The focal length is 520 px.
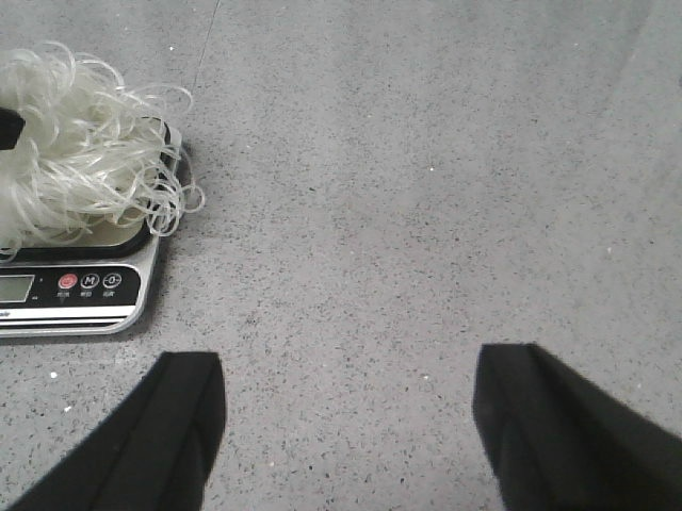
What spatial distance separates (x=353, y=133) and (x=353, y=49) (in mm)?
148

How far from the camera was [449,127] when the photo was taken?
0.503 m

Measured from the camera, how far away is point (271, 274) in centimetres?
38.9

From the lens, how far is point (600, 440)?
0.254 ft

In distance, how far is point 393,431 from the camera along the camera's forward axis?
12.43 inches

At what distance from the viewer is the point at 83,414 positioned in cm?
32.1

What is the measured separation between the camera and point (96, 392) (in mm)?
330

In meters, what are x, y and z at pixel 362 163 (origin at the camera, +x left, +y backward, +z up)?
(-0.023, -0.469, 0.071)

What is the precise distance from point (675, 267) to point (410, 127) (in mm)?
248

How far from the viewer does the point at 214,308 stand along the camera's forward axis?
370 mm

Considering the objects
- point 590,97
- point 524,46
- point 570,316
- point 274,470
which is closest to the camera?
point 274,470

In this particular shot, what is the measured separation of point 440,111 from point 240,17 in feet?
0.935

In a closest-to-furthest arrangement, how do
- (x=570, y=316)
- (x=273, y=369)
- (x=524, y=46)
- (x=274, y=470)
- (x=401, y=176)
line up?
(x=274, y=470) → (x=273, y=369) → (x=570, y=316) → (x=401, y=176) → (x=524, y=46)

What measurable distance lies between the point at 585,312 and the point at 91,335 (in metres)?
0.340

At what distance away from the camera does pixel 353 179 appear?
0.456 metres

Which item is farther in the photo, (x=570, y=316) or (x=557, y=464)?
(x=570, y=316)

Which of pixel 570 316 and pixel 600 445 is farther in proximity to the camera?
pixel 570 316

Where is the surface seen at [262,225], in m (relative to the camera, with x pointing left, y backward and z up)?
(0.060, -0.420, 0.014)

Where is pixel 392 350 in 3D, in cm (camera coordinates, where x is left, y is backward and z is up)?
(-3.7, -35.0, -7.2)

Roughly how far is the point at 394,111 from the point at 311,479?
35.1cm

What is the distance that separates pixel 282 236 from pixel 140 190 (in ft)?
0.364

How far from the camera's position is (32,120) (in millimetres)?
331

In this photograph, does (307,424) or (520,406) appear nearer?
(520,406)
